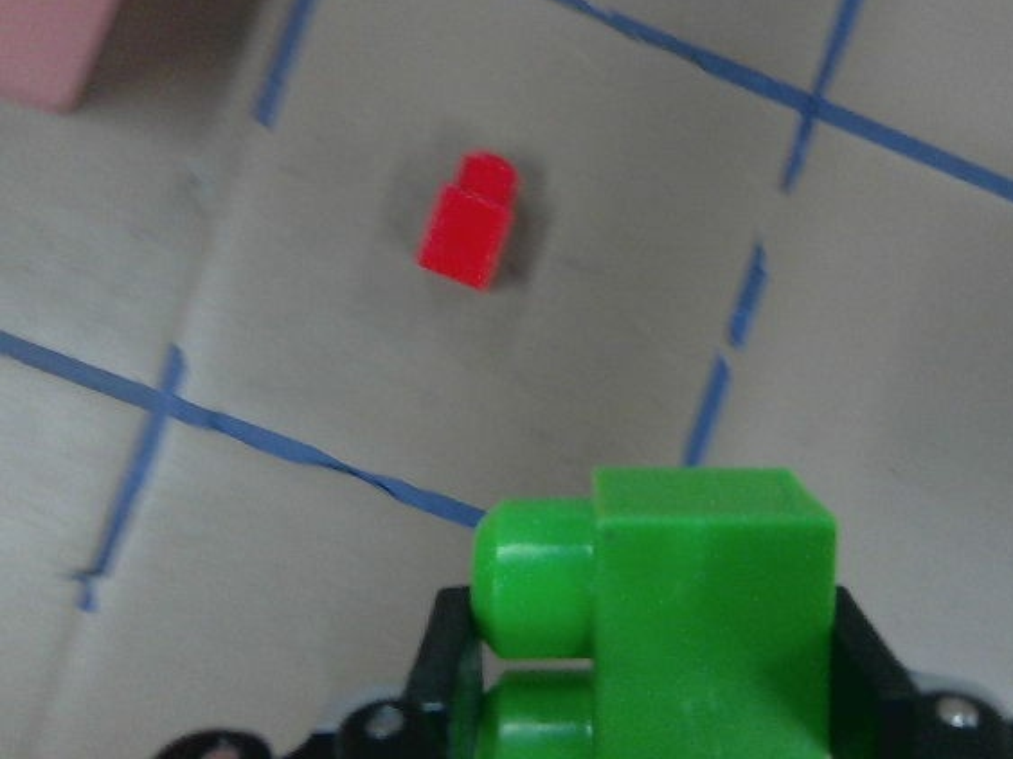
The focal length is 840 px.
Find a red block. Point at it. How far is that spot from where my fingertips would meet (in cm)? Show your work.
Where the fingertips would meet: at (641, 628), depth: about 16.0 cm
Red block: at (470, 223), depth: about 38.4 cm
Forward = object depth - fingertip depth = 38.4 - 16.0 = 22.4 cm
Right of the fingertips: about -6.2 cm
Down from the fingertips: about -10.5 cm
Straight-line distance = sqrt(forward^2 + right^2 + down^2) = sqrt(22.4^2 + (-6.2)^2 + (-10.5)^2) = 25.5 cm
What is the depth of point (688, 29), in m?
0.404
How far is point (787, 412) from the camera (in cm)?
40.2
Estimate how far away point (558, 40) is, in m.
0.403
